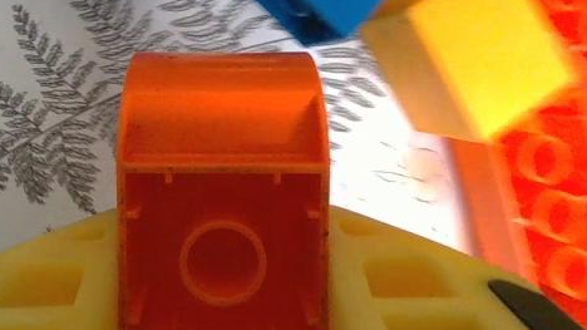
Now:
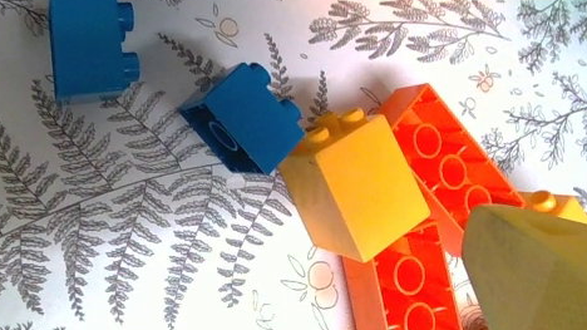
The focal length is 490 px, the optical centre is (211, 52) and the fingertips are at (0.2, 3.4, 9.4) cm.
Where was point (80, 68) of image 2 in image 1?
out of view
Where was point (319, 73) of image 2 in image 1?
out of view
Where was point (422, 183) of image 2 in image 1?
[559, 43]
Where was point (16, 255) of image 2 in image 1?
[60, 153]
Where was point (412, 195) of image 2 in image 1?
[546, 55]
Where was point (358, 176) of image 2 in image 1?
[470, 33]
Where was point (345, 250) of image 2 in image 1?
[456, 130]
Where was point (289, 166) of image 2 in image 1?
[376, 33]
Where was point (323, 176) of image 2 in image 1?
[422, 37]
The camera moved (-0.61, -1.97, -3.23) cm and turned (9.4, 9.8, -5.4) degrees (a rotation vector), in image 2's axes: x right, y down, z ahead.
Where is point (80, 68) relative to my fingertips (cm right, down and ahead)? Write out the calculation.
Match in image 1: out of view, so can't triangulate
Depth by eye ~ 13.9 cm
Right of the camera = (x - centre x) * depth / focal length = (80 - 211) * 13.9 / 490 = -3.7 cm
Down from the camera = (y - centre y) * depth / focal length = (68 - 52) * 13.9 / 490 = 0.5 cm
Offset = (right, down, depth) - fingertips = (-3.7, 0.5, 13.9) - (0.2, 3.4, 9.4) = (-3.9, -2.9, 4.5) cm
Would the fingertips close on that exact spot? no
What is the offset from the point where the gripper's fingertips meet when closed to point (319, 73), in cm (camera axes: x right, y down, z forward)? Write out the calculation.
Match in image 1: out of view, so can't triangulate
Depth by eye ~ 19.9 cm
Right of the camera = (x - centre x) * depth / focal length = (319 - 211) * 19.9 / 490 = 4.4 cm
Down from the camera = (y - centre y) * depth / focal length = (73 - 52) * 19.9 / 490 = 0.9 cm
Offset = (right, down, depth) - fingertips = (4.4, 0.9, 19.9) - (0.2, 3.4, 9.4) = (4.2, -2.5, 10.5) cm
Would the fingertips close on that exact spot? no
